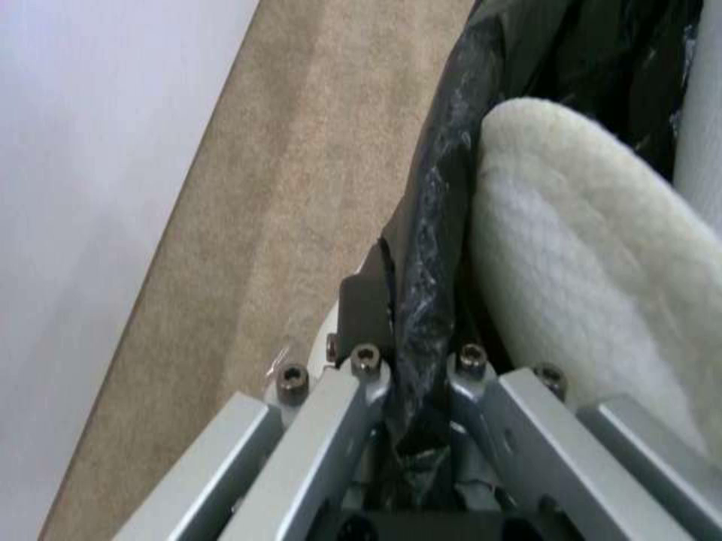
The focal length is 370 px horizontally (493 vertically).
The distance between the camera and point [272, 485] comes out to 7cm.
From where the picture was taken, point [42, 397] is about 38cm away.
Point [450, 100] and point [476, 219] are 3cm apart.
